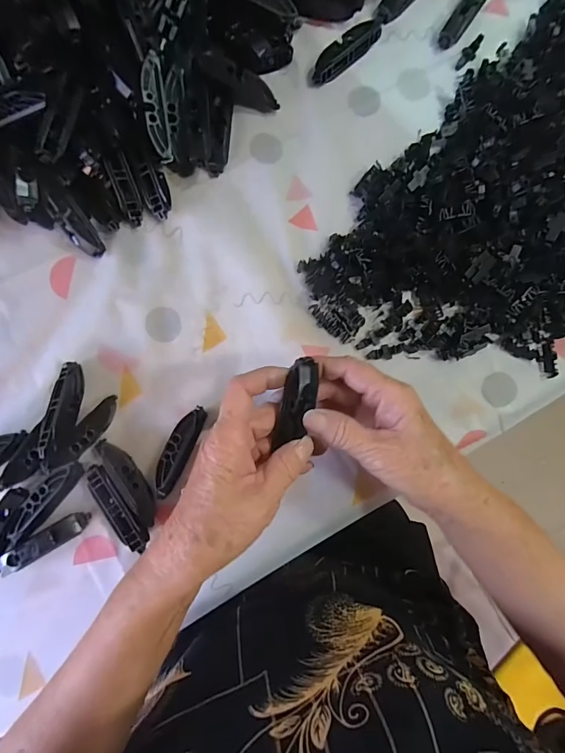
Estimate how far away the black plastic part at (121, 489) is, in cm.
32.5
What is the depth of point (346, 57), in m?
0.359
